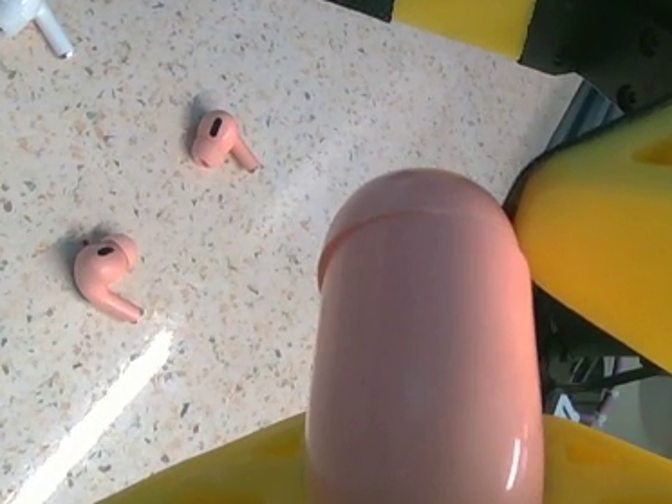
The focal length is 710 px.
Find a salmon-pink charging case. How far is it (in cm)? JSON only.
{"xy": [427, 376], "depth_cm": 5.5}
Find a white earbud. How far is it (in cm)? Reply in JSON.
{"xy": [20, 9], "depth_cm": 21.7}
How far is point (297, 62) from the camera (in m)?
0.33
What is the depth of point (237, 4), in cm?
30.3
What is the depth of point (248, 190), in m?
0.30
